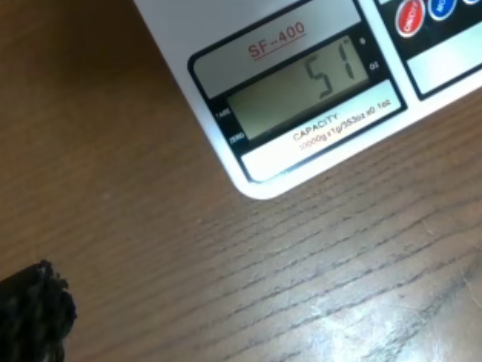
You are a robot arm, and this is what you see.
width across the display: 1.8cm.
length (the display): 5.1cm.
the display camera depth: 18.9cm.
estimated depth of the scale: 18.6cm.
